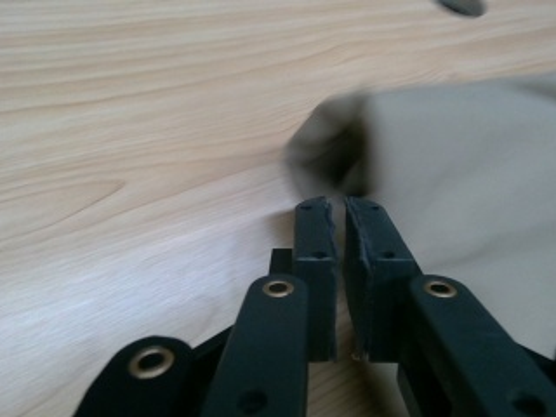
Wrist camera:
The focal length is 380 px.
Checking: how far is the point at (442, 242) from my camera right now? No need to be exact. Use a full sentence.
The distance between the lens and the point at (442, 242) is 0.13 metres.
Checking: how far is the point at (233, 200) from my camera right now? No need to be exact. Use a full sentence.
The distance between the lens and the point at (233, 200) is 0.17 metres.
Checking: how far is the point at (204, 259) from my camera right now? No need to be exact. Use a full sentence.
The distance between the lens and the point at (204, 259) is 0.15 metres.
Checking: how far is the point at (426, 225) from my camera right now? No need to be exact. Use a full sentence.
The distance between the lens and the point at (426, 225) is 0.14 metres.
